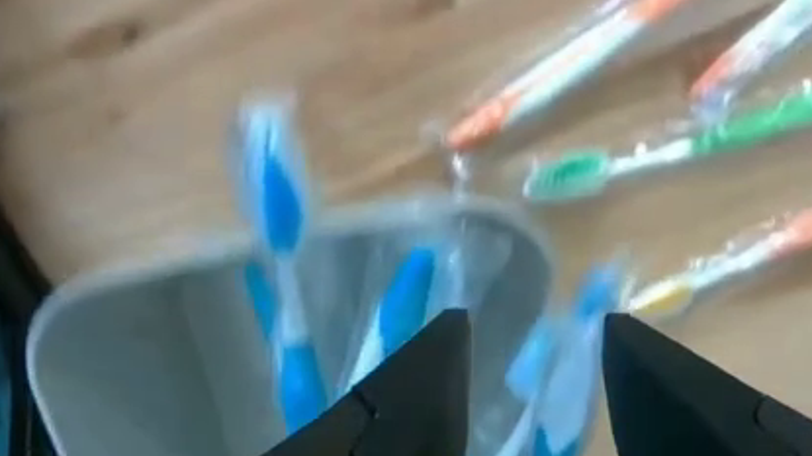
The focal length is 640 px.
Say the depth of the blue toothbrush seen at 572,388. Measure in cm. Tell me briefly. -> Roughly 17.8 cm from the viewpoint.
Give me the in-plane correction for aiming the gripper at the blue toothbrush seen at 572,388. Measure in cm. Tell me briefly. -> 1.6 cm right and 4.8 cm down, then it's aligned.
